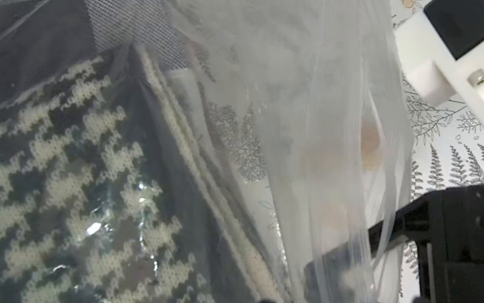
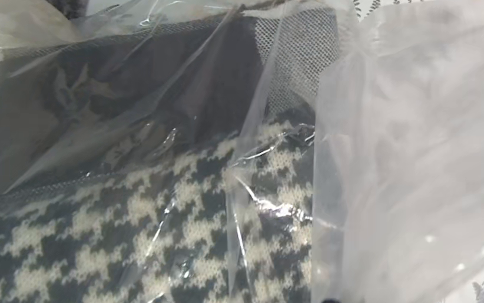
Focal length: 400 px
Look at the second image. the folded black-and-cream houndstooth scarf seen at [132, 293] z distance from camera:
22 centimeters.
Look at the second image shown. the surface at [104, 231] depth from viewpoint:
23 centimeters.
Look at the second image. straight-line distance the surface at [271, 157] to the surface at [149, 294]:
9 centimeters.
